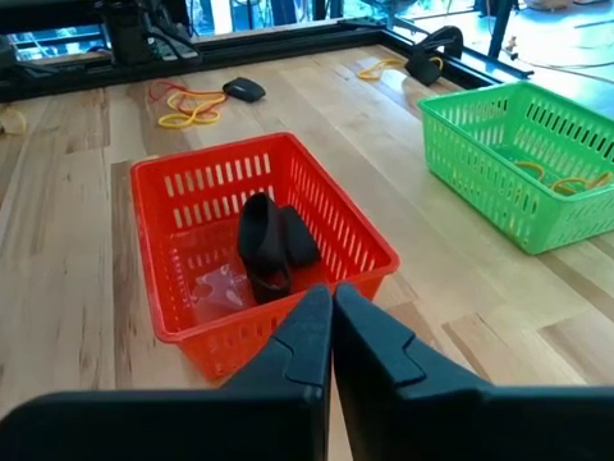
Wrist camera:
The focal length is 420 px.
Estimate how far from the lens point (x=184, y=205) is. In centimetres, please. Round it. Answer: 29 centimetres
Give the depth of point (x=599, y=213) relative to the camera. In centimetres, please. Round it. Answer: 26 centimetres
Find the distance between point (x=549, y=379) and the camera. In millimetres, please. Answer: 210 millimetres
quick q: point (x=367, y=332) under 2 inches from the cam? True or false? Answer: false
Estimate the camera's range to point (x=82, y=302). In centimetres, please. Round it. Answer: 25 centimetres
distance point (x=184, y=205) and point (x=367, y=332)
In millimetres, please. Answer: 239 millimetres
